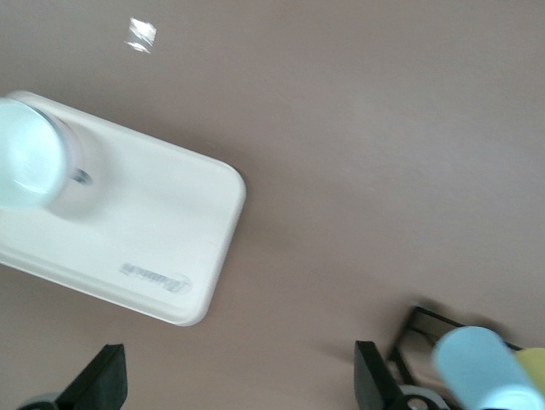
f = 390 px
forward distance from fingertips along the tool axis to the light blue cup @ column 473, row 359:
211 millimetres.
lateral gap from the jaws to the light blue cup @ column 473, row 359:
217 millimetres right.
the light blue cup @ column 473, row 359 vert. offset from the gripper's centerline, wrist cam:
112 millimetres down.
